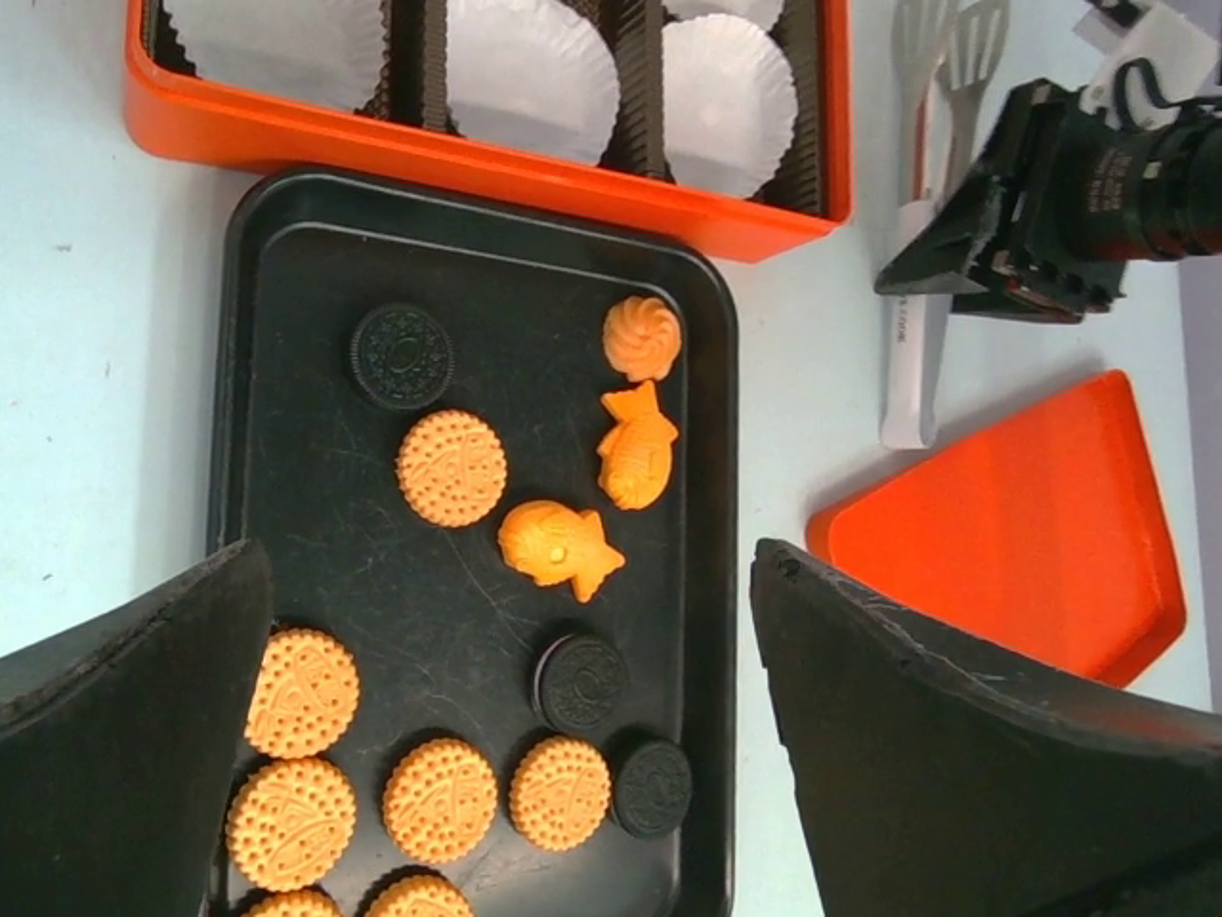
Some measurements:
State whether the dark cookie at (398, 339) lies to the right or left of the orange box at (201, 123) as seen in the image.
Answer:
Right.
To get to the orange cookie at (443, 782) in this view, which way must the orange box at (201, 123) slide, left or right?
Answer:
Right.
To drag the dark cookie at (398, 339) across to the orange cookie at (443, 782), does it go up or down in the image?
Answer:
Down.
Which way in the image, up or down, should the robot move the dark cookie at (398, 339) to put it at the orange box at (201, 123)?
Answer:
Up.
